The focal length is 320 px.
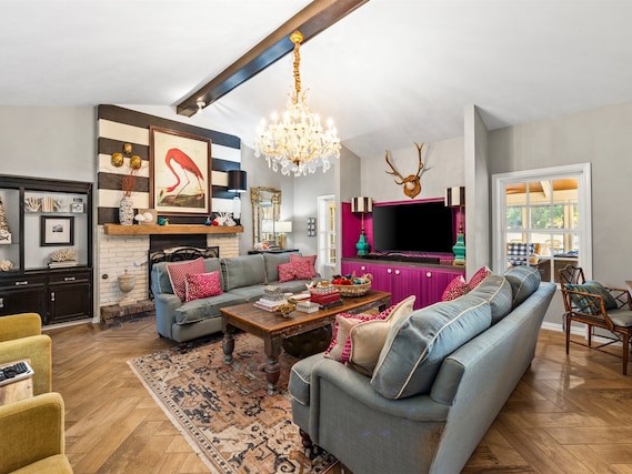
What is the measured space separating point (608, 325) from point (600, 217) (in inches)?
56.0

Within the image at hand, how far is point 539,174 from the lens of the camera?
4.16m

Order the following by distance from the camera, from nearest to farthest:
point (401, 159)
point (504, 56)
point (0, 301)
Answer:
point (504, 56)
point (0, 301)
point (401, 159)

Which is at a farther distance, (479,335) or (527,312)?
(527,312)

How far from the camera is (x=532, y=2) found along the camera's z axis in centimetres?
258

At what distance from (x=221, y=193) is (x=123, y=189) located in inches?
67.5

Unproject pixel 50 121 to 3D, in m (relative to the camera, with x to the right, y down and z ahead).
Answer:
(-3.64, -1.58, 4.30)

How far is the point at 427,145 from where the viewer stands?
5.15 metres

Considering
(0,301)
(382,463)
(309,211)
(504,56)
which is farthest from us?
(309,211)

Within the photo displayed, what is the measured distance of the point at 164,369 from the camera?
9.76 ft

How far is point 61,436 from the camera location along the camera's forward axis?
1.32 m

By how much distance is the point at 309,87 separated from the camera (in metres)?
4.48

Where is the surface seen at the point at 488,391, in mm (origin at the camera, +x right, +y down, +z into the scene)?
(860, 775, 1661)

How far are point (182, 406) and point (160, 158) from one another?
4.22m

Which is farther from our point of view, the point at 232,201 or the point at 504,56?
the point at 232,201

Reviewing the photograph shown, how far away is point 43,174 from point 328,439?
16.1ft

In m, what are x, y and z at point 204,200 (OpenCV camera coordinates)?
(-2.05, -0.67, 5.87)

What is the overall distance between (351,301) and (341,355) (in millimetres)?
1624

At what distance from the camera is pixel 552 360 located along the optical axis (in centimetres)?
323

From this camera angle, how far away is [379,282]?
5.25m

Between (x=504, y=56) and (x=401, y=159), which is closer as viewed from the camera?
(x=504, y=56)

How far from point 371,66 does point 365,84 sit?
1.29 ft

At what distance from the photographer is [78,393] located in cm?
254
